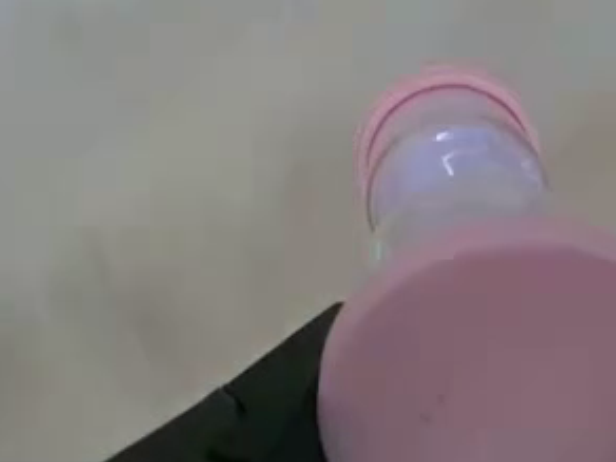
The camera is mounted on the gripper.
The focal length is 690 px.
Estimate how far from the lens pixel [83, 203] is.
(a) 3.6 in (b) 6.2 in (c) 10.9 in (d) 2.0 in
(c)
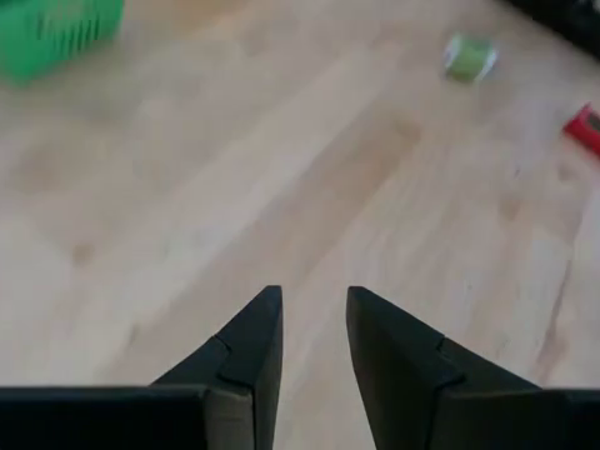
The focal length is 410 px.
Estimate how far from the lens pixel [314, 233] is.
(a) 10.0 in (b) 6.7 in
(a)
